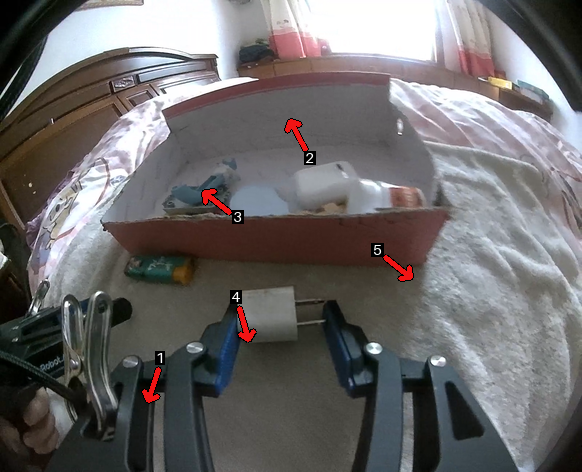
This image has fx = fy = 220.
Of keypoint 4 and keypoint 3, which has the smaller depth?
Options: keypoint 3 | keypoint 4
keypoint 4
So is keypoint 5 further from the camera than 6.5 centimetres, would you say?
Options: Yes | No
Yes
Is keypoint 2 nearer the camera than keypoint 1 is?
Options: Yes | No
No
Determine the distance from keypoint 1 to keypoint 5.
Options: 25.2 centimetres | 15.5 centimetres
15.5 centimetres
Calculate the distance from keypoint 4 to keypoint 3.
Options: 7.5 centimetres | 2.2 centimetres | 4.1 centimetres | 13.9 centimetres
13.9 centimetres
